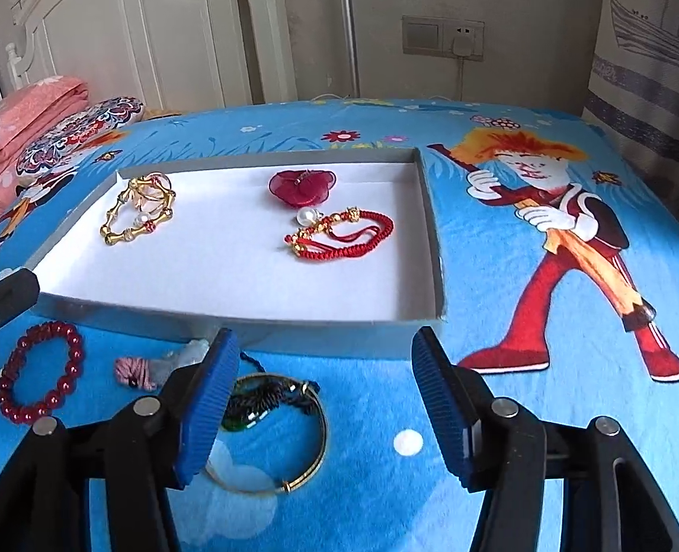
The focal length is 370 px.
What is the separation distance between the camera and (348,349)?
0.171 meters

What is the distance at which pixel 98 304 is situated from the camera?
0.173m

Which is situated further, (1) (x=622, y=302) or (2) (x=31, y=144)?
(2) (x=31, y=144)

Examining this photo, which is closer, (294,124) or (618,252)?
(618,252)

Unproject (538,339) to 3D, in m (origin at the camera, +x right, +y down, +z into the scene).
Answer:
(0.106, 0.035, 0.172)

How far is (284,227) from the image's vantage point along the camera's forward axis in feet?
0.832

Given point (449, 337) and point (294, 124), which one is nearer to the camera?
point (449, 337)

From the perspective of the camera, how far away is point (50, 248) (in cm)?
22.5

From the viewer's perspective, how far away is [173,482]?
2.43 inches

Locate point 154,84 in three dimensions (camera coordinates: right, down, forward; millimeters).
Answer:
(-537, -549, 858)

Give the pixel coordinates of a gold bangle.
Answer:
[284, 439]

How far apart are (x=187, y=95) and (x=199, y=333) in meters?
0.923

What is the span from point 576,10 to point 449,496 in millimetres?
810

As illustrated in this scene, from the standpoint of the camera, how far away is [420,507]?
122mm

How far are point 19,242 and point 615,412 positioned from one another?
1.719 feet

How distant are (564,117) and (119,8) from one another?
3.751ft

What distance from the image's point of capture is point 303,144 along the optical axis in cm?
36.6

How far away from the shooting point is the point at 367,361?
0.576ft
